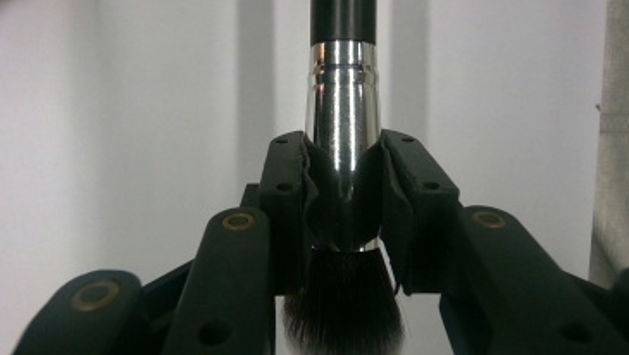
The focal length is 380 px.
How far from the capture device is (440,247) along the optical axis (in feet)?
0.256

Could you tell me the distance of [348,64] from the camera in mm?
82

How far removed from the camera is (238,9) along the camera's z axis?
181mm

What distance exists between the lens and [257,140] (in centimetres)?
18.6

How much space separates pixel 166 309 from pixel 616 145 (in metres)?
0.262

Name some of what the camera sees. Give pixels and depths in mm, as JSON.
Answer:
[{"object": "makeup brush", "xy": [342, 100], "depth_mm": 84}]

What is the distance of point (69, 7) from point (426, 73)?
0.577 feet

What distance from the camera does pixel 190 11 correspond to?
18.1 cm

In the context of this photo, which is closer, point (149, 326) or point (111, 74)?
point (149, 326)

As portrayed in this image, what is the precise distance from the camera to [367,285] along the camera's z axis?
91mm

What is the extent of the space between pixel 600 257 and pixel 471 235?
231mm

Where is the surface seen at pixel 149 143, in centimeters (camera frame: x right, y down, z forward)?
(-8.1, -1.7, 18.4)

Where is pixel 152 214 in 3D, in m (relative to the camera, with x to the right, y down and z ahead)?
(-0.081, 0.019, 0.186)

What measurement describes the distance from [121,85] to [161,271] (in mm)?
94

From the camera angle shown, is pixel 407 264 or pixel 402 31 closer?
pixel 407 264

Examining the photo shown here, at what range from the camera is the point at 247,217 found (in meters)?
0.076

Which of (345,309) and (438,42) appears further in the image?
(438,42)

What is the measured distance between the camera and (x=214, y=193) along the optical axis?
18.7 cm
